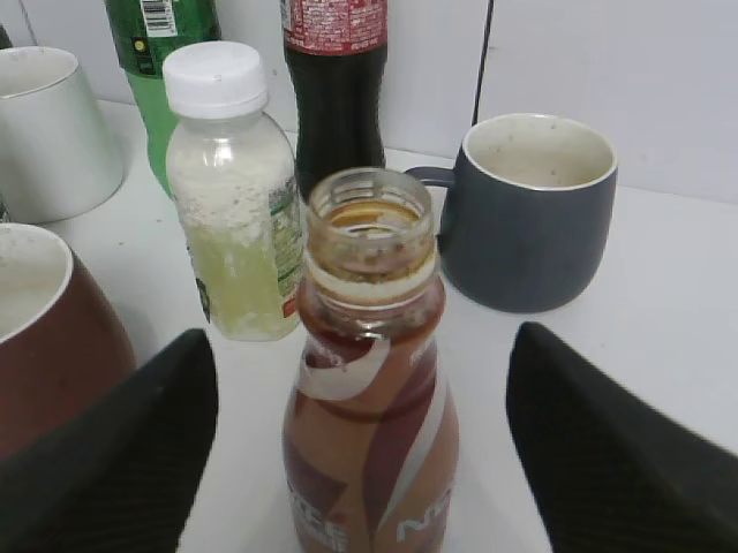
- does the gripper's pointing line pass within 2.6 centimeters of the label seen at (326, 28)
Answer yes or no.
- No
- Range to the cup seen at (526, 218), in cm?
- 26.2 centimeters
- What's the horizontal offset of the cup seen at (526, 218) from the tool tip in this view, in cm?
- Right: 7.7 centimeters
- How much farther forward along the gripper's axis is the label seen at (326, 28) than the fingertips, in cm?
- 22.2 centimeters
